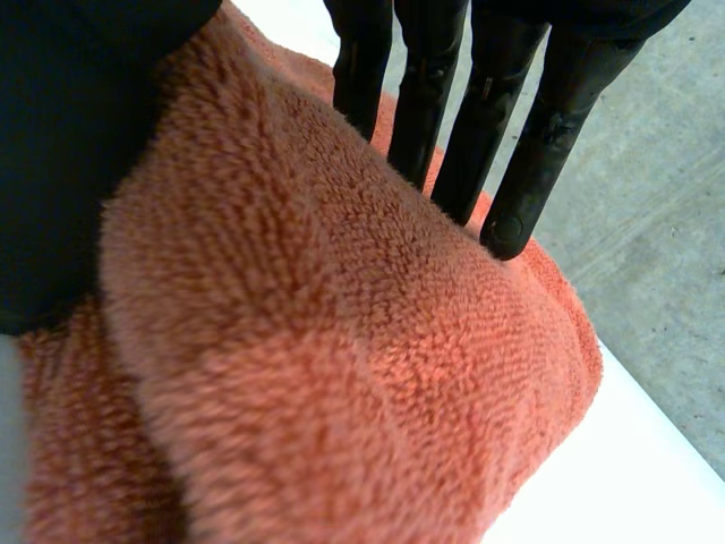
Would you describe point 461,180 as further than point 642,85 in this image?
No

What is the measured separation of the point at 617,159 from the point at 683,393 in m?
0.299

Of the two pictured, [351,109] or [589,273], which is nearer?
[351,109]

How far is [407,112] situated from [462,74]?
66.3 cm

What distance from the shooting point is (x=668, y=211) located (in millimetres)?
542

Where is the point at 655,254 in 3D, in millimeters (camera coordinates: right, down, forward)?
(367, -17, 547)

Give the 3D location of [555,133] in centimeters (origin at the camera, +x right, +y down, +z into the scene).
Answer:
(4.8, -3.3, 10.8)

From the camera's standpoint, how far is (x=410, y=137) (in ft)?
0.440

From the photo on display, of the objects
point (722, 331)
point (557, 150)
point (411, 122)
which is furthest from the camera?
point (722, 331)

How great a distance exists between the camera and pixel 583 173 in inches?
23.72

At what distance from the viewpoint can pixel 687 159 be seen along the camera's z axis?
0.536 metres

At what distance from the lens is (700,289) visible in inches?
20.38

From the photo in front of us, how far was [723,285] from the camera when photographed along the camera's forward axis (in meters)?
0.506

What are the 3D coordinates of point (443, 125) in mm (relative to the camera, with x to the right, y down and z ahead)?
(141, -237, 737)

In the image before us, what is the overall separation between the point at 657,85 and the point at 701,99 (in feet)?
0.171

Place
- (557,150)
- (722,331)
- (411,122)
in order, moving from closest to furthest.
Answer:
(557,150) < (411,122) < (722,331)

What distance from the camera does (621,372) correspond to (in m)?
0.507

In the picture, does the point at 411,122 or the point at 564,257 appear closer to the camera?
the point at 411,122

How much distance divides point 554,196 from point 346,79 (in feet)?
1.857

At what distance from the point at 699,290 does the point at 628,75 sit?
0.290 metres

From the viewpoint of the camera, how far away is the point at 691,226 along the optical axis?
52.8 centimetres

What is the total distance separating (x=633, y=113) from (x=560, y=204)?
0.143m

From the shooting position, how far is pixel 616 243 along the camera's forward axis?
0.573 metres
